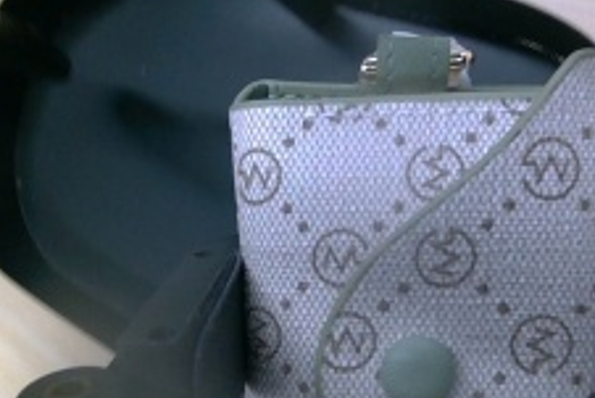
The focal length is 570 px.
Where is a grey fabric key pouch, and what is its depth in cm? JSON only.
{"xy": [430, 309], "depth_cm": 7.9}
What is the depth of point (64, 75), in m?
0.22
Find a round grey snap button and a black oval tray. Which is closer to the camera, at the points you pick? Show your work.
Round grey snap button: pixel (417, 370), depth ≈ 7.8 cm
Black oval tray: pixel (72, 164), depth ≈ 26.2 cm
Depths: 7.8 < 26.2
Answer: round grey snap button
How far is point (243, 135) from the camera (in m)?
0.08
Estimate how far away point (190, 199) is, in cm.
23.1
